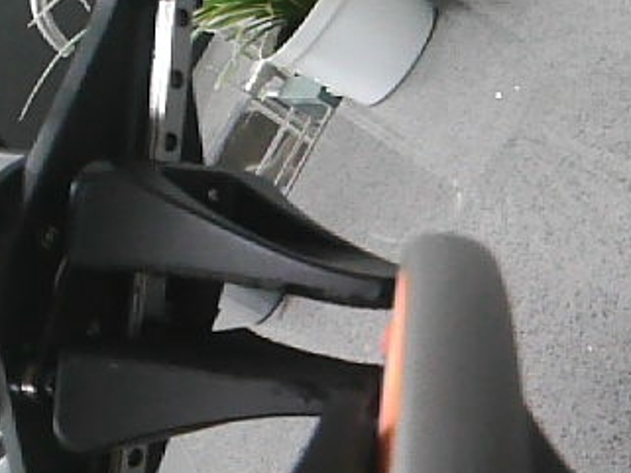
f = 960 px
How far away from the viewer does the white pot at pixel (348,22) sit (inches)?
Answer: The camera is 38.8 in from the white pot at pixel (348,22).
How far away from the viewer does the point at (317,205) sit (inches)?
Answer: The camera is 43.4 in from the point at (317,205).
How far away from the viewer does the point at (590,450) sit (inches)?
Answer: The camera is 19.7 in from the point at (590,450).
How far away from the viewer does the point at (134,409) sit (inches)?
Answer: The camera is 8.1 in from the point at (134,409).
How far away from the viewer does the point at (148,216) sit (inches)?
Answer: The camera is 8.0 in from the point at (148,216).
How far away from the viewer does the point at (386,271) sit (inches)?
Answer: The camera is 7.2 in from the point at (386,271).
